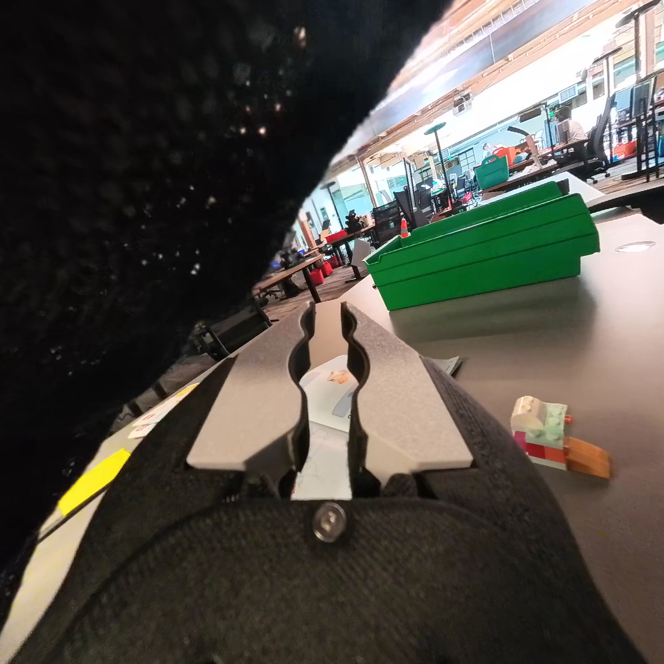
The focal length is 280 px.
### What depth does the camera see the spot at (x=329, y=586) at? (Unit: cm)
4.3 centimeters

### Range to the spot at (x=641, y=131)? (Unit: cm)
343.4 centimeters

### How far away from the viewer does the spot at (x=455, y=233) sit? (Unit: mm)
379 millimeters

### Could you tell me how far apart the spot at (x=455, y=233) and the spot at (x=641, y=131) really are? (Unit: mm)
5297 millimeters

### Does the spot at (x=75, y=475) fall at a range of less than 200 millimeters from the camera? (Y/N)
Y

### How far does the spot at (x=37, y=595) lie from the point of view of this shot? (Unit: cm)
21.6 centimeters

